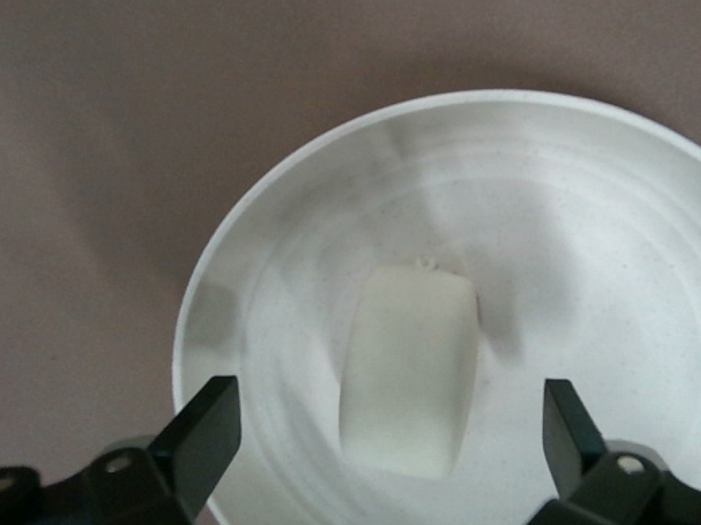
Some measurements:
[request] side-to-side offset of the point located at column 408, row 388 from fingertips
(Unit: millimetres)
[reply] right 6
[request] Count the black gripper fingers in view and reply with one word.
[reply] Two
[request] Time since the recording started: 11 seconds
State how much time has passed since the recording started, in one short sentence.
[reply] 11 seconds have passed since the recording started.
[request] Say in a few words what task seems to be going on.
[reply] Picking up or placing an object
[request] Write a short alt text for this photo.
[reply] A robot gripper hovers over a pale rounded block in a round white dish.
